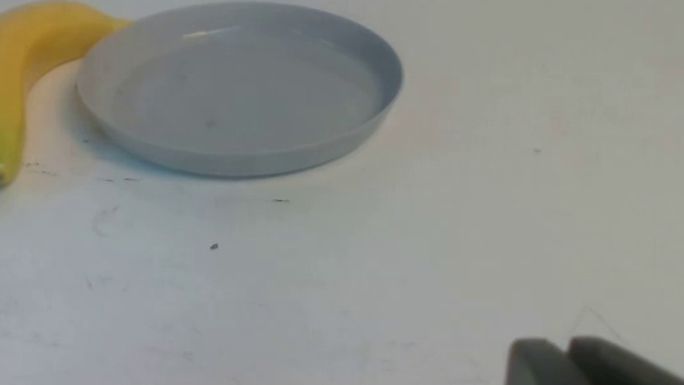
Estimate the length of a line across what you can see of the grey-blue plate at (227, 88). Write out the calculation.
Real span ~ 18.4 cm
Edge pixels: (78, 89), (399, 89)
Span in the image = 399 - 78 = 321 px
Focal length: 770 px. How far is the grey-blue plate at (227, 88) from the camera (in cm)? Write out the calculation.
Distance from the camera = focal length * real span / span in the image = 770 * 18.4 / 321 = 44.1 cm
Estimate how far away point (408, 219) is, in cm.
37.9
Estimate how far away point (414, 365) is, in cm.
30.7
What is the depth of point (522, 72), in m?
0.496
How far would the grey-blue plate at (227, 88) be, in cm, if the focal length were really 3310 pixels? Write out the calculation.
Distance from the camera = focal length * real span / span in the image = 3310 * 18.4 / 321 = 189.7 cm
